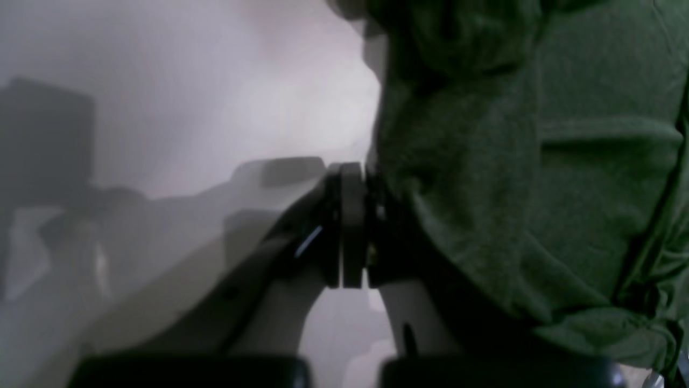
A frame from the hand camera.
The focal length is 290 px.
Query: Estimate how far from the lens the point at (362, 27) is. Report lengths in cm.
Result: 12.5 centimeters.
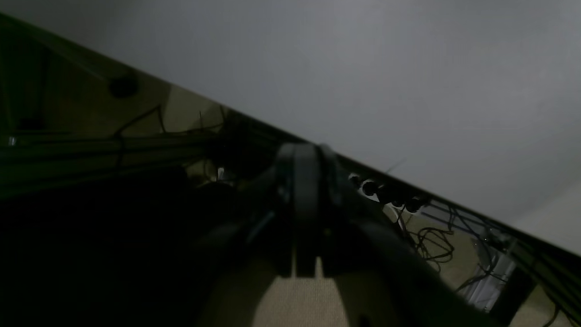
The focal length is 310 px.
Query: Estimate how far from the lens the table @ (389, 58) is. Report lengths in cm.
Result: 18.4 centimeters.
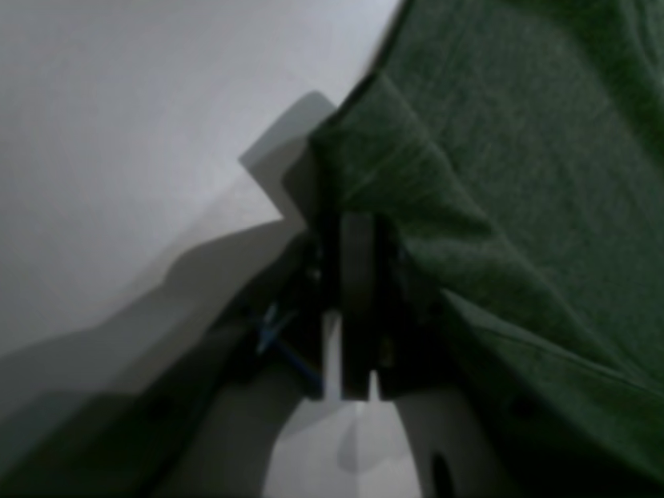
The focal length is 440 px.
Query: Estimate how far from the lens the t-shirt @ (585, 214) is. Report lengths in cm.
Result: 21.7 centimeters.
